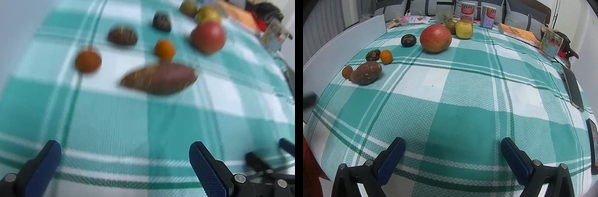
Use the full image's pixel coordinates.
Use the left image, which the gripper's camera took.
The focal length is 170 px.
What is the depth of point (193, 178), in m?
0.144
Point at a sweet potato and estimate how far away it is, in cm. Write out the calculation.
Pixel: (158, 79)
Endpoints: (158, 64), (158, 95)
Size in the image = 95 - 64 = 31 px
Real size: about 3.5 cm
Distance = focal length * real size / size in the image = 170 * 3.5 / 31 = 19.2 cm
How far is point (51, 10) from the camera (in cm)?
26.4
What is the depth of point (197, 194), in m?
0.134
